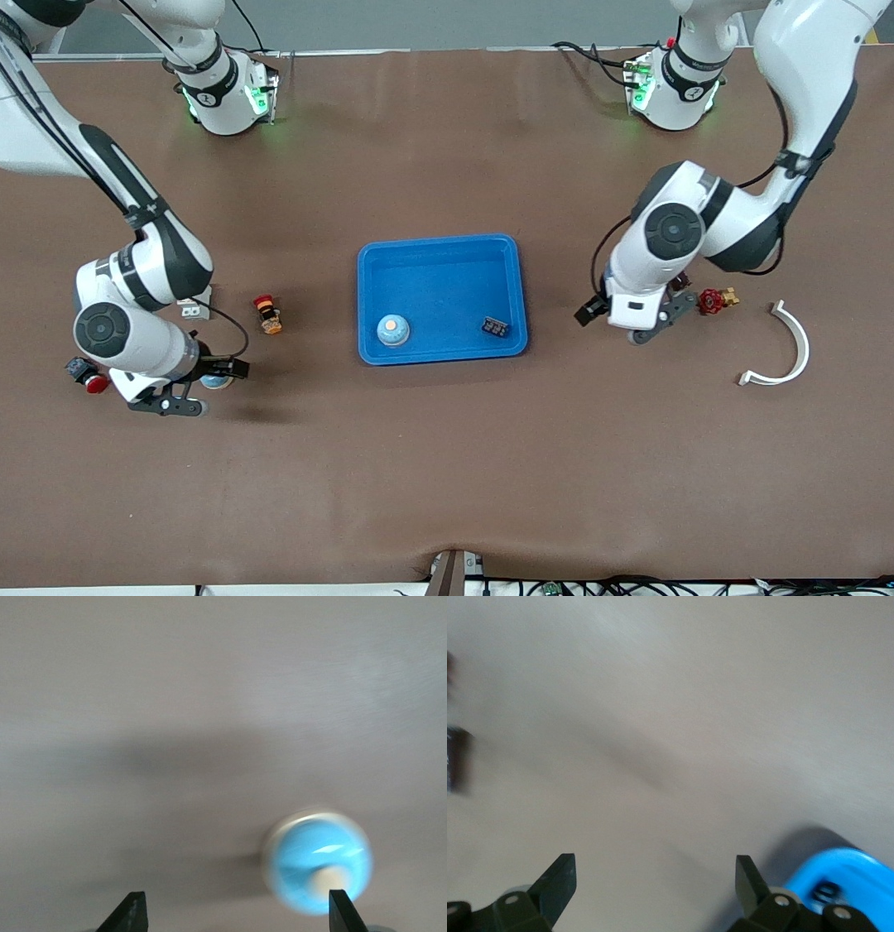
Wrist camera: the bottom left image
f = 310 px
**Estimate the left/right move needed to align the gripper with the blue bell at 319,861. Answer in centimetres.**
Right: 4.6 centimetres.

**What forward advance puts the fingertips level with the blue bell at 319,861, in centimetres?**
1.1 centimetres.

